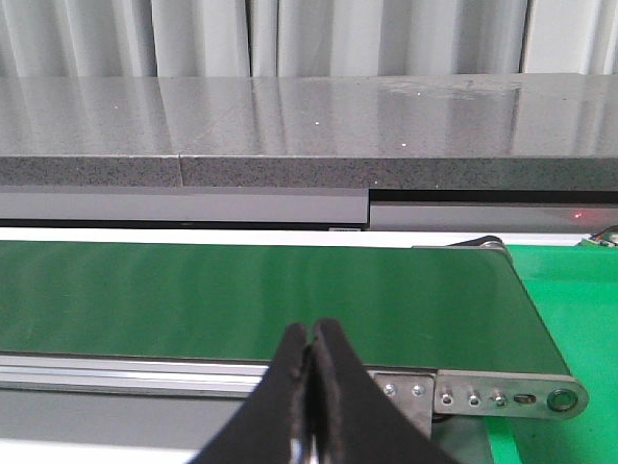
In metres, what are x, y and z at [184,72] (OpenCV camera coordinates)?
(-0.289, -0.372, 1.194)

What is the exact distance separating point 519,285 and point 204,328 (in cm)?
22.4

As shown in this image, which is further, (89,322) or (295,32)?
(295,32)

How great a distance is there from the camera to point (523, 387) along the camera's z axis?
0.286 m

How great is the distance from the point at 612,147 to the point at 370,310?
0.411 m

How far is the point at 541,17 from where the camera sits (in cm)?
105.5

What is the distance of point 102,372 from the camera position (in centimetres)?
31.5

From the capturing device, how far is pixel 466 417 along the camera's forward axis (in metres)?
0.330

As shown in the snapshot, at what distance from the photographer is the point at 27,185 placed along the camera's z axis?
2.054 ft

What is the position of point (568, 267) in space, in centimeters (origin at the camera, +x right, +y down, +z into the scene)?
(24.8, 3.4, 49.7)

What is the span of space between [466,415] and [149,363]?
0.188m

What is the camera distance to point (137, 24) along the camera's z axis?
113.8 cm

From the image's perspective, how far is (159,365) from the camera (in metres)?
0.309

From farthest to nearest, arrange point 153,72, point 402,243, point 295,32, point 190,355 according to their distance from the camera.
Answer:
point 153,72, point 295,32, point 402,243, point 190,355

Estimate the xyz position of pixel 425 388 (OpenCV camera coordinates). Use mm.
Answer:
(66, 88, 293)

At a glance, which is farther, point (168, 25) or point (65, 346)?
point (168, 25)

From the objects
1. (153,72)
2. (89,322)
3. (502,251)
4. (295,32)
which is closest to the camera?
(89,322)

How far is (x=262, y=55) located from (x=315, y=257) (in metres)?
0.839

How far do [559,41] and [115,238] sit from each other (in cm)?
96.4

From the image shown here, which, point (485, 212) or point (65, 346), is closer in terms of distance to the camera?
point (65, 346)

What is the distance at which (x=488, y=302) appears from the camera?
355 millimetres

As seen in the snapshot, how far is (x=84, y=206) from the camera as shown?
25.44 inches

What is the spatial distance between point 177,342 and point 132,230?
0.357 m
